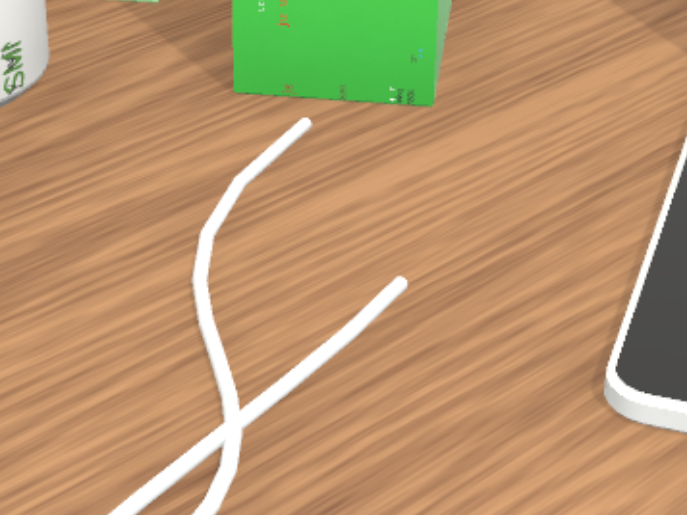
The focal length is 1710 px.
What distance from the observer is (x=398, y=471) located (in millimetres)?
369

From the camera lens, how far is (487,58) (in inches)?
21.42

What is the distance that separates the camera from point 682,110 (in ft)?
1.691

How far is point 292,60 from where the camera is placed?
0.511m

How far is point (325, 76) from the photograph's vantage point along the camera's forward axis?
0.513m

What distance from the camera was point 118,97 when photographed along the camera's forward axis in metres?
0.517

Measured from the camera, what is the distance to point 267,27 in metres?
0.507
